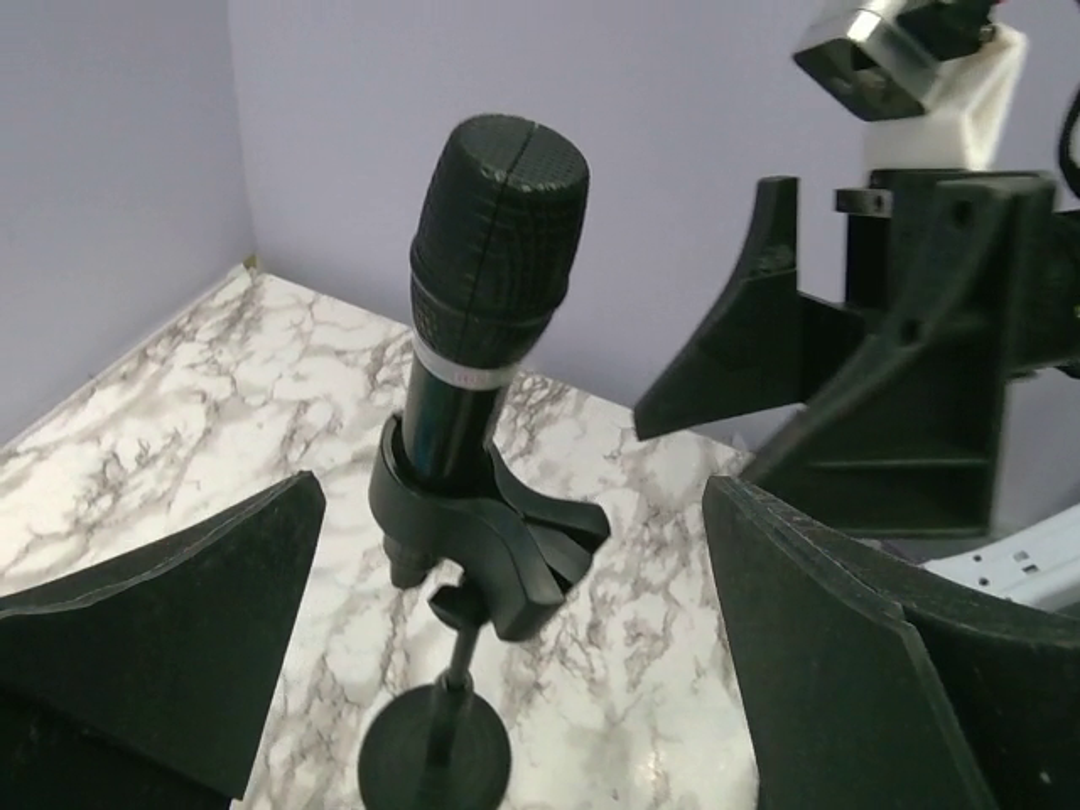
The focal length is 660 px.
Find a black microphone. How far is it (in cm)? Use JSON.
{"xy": [496, 240], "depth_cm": 16.2}
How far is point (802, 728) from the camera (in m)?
0.096
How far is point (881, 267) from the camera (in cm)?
24.4
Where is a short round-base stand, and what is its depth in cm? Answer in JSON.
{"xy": [436, 746], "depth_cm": 44.1}
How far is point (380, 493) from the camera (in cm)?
26.0
